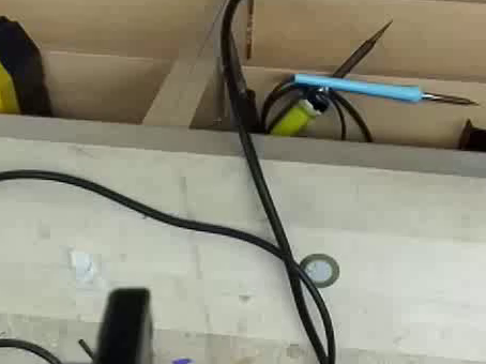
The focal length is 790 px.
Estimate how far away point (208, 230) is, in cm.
50.4
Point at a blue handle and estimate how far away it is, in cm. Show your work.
Pixel: (396, 93)
Endpoints: (294, 80), (421, 95)
Size in pixels = sqrt((421 - 294)^2 + (95 - 80)^2) = 128 px
True size ≈ 12.3 cm
Depth = focal length * true size / size in pixels = 790 * 12.3 / 128 = 75.9 cm
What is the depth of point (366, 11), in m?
1.066
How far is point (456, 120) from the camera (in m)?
0.768
